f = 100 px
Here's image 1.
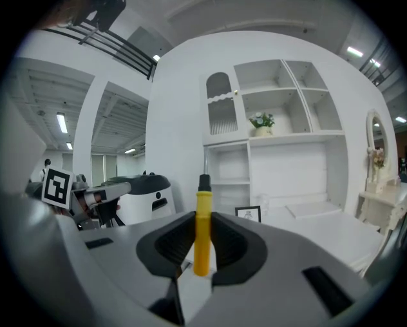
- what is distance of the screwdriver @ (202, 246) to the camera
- approximately 9.3 centimetres
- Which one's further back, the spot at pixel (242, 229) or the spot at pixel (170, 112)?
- the spot at pixel (170, 112)
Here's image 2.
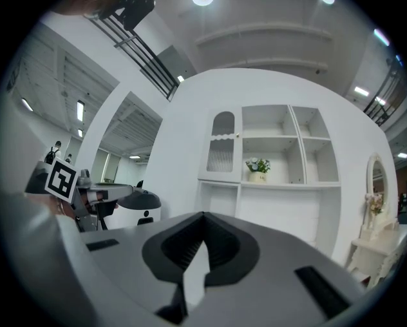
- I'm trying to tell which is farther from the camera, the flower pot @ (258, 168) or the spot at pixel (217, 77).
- the spot at pixel (217, 77)
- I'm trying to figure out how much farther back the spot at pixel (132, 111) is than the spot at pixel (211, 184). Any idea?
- approximately 90.5 centimetres
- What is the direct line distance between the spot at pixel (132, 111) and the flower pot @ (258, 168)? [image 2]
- approximately 231.5 centimetres
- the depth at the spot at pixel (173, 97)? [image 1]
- approximately 113.0 centimetres
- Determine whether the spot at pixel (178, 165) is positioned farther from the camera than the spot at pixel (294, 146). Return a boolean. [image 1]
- true
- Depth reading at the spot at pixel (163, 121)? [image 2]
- approximately 164.5 centimetres
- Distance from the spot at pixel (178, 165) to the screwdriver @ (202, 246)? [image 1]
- approximately 100.9 centimetres
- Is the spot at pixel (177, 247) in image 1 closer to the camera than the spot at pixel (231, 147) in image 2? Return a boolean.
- true
